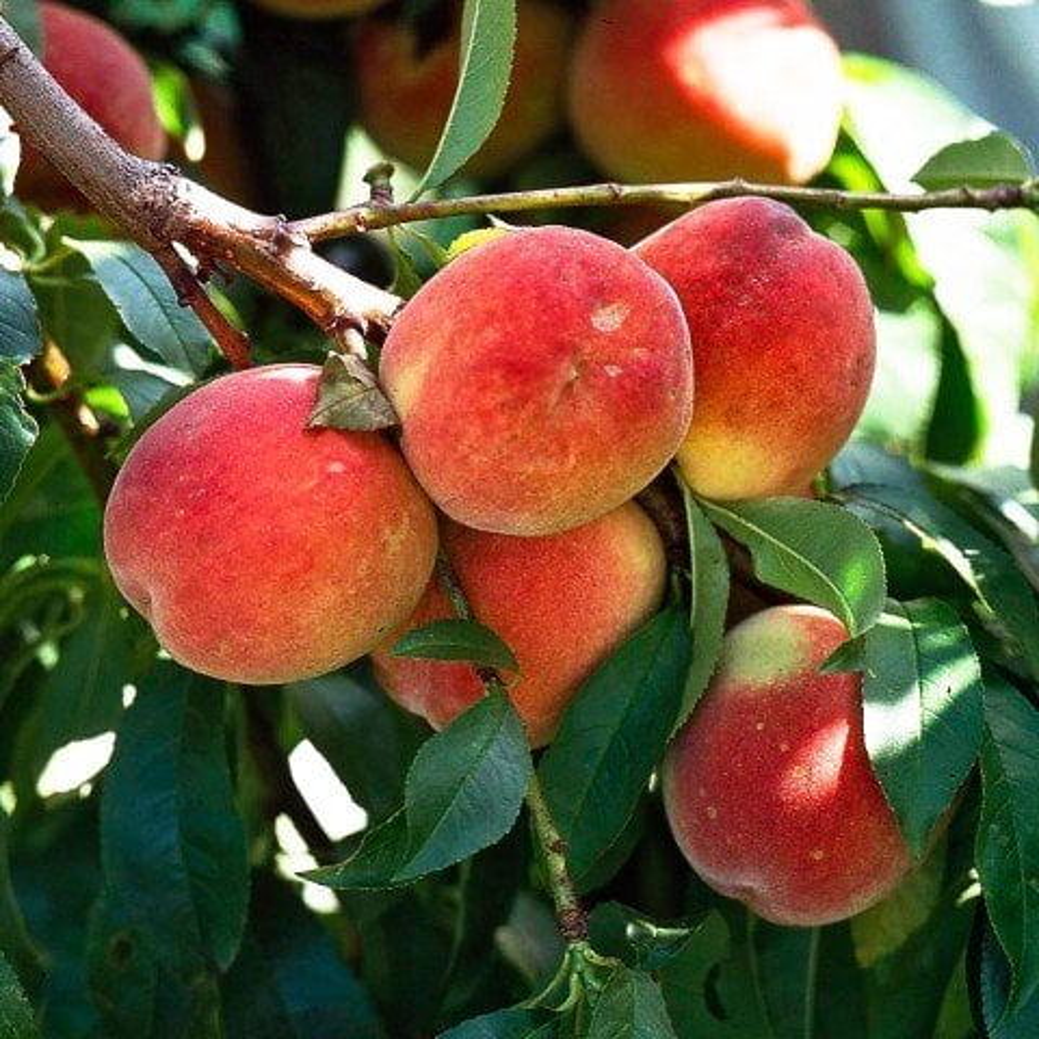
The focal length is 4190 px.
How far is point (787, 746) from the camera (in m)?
0.937
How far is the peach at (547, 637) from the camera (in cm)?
92.4
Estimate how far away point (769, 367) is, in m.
0.925
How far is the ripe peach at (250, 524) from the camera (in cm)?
88.2
